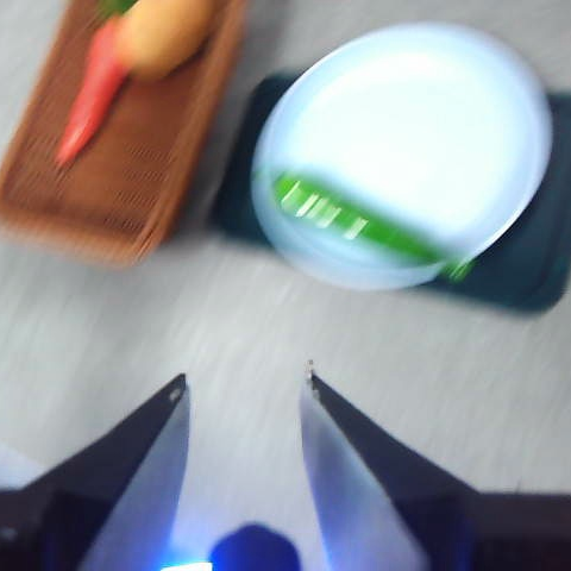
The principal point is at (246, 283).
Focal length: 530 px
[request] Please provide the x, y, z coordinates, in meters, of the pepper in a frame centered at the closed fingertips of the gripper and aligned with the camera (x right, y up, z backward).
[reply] (0.082, 0.070, -0.245)
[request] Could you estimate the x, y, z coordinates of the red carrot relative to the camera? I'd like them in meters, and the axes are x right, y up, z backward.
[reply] (-0.143, 0.171, -0.495)
